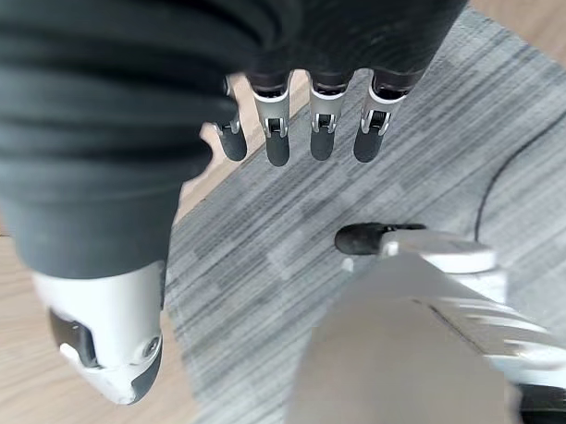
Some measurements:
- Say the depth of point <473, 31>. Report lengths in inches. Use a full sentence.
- The distance between the lens and point <473, 31> is 23.3 inches.
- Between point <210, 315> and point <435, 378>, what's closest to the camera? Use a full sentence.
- Measured from the camera, the closer of point <210, 315> and point <435, 378> is point <435, 378>.
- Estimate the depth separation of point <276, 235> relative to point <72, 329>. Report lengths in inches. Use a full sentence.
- The depth of point <276, 235> exceeds that of point <72, 329> by 23.4 inches.
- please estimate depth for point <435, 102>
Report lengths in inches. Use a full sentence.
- From the lens, point <435, 102> is about 23.7 inches away.
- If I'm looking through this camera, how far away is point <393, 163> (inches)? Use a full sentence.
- The photo places point <393, 163> at a depth of 24.0 inches.
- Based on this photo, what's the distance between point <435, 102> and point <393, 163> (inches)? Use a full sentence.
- In the real scene, point <435, 102> and point <393, 163> are separated by 5.5 inches, point to point.
